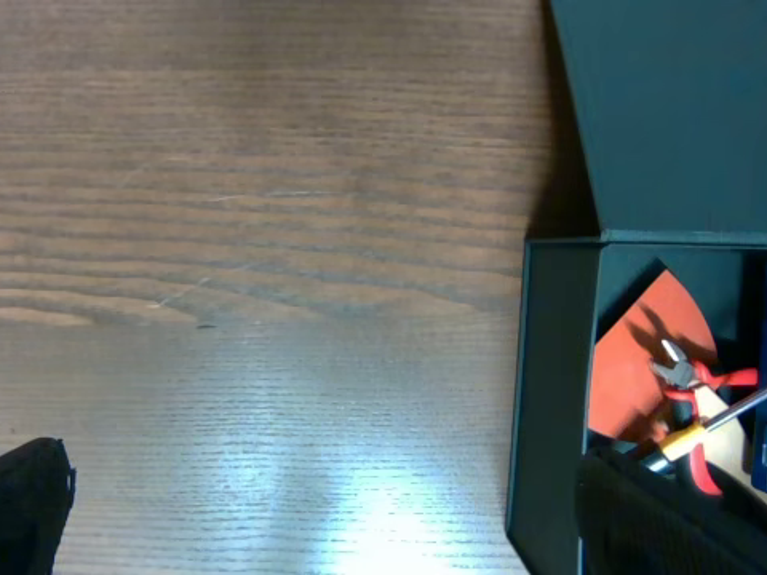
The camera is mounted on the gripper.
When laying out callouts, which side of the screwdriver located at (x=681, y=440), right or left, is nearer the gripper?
left
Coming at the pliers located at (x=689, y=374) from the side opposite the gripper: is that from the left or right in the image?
right
